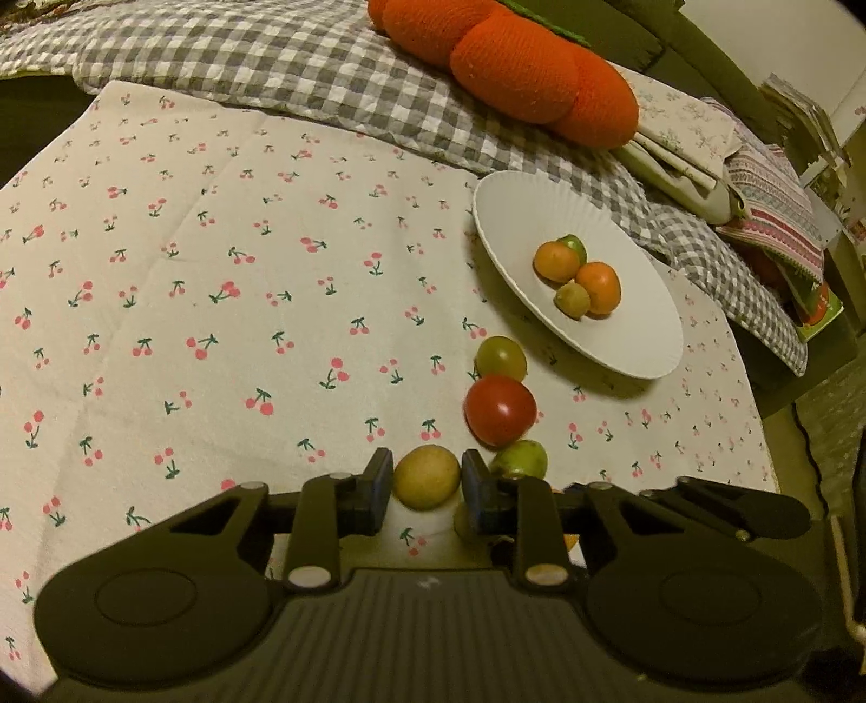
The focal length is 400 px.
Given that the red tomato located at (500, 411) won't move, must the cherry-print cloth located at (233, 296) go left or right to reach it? Right
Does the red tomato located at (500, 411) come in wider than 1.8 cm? Yes
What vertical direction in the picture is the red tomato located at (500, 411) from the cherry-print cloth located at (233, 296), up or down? Down
